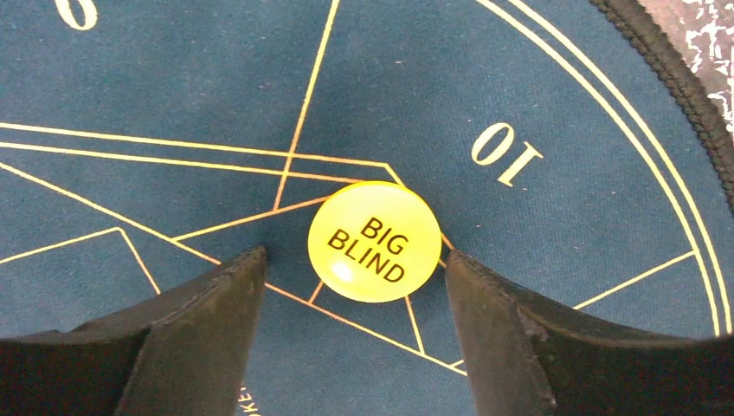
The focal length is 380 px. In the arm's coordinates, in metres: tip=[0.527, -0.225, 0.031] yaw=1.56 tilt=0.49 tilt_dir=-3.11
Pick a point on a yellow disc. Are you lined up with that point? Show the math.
Yellow disc: pixel (376, 231)
Going straight down, the gripper lands at: (354, 256)
Gap right in the image ≈ 0.008 m
Gap up in the image ≈ 0.014 m
Image right, in the arm's axes = (cos(yaw), sin(yaw)) = (cos(1.56), sin(1.56)) = (0.011, 1.000)
Image up, in the arm's axes = (-sin(yaw), cos(yaw)) = (-1.000, 0.011)
Move = gap right × image right + gap up × image up = 0.008 × (0.011, 1.000) + 0.014 × (-1.000, 0.011) = (-0.014, 0.008) m
Target = tip + move = (0.527, -0.225) + (-0.014, 0.008) = (0.513, -0.217) m
Length of the move = √((-0.014)² + 0.008²) = 0.016 m
Lined up (within 0.02 m)? 0.016 < 0.02, so yes
